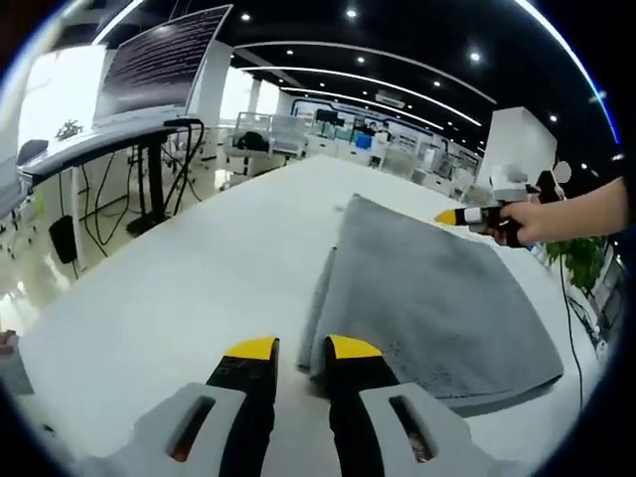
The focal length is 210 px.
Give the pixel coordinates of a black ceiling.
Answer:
[417, 30]

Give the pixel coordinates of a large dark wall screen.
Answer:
(160,55)

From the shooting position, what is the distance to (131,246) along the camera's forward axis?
6.50 inches

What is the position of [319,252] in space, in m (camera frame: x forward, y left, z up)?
(0.231, -0.009, -0.013)

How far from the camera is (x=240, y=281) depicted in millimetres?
169

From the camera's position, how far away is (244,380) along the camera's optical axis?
66 mm

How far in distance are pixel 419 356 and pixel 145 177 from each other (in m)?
3.136

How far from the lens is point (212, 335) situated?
0.389ft

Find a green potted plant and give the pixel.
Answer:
[580, 258]

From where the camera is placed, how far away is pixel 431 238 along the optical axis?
33.2 centimetres

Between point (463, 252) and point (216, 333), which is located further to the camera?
point (463, 252)

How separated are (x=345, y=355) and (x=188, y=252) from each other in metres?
0.173

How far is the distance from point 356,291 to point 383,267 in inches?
2.38

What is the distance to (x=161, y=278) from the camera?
14.5 centimetres

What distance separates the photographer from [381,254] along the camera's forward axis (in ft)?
0.820

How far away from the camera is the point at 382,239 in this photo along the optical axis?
0.288m

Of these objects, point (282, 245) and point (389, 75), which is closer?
point (282, 245)

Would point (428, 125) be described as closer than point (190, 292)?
No

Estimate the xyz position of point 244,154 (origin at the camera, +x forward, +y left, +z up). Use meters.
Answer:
(2.186, 0.753, 0.989)

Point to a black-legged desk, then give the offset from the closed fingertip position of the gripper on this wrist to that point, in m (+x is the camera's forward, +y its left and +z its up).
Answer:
[156, 179], offset (0.260, 0.362, 0.196)

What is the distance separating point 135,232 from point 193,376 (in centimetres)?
174.2
